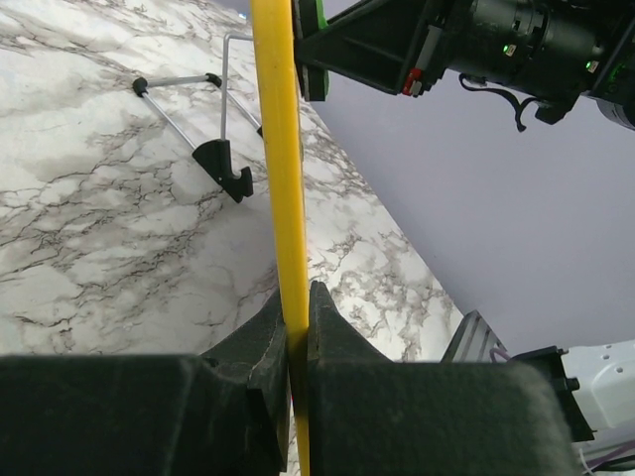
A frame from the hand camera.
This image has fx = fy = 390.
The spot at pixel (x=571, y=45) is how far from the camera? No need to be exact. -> The depth is 10in.
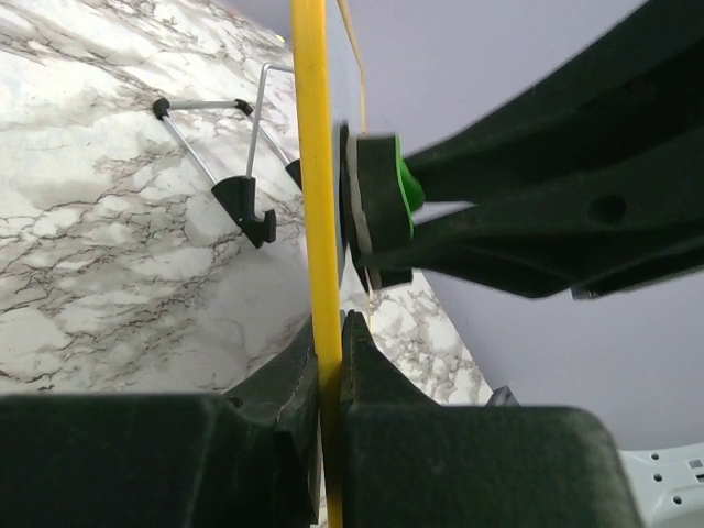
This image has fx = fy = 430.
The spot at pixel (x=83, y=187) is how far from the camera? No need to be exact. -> The depth is 12in.
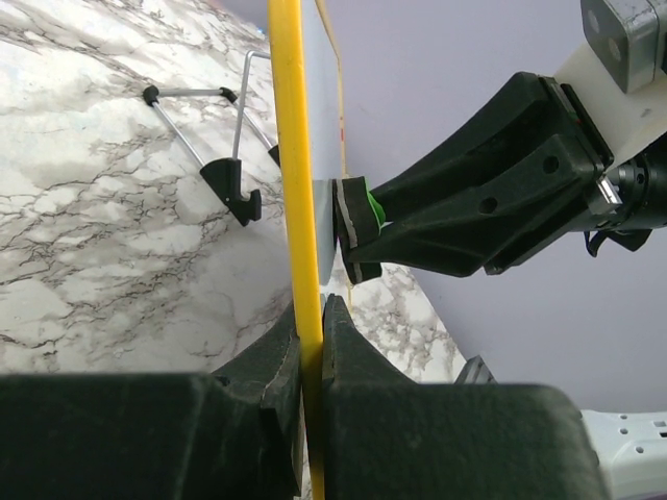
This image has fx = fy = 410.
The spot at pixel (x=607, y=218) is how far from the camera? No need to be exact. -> The depth is 9in.
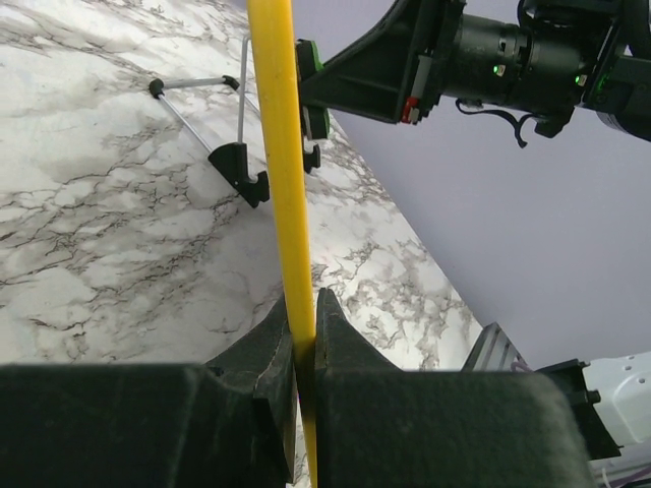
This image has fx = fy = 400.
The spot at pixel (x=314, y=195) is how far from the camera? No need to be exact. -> The depth is 21in.
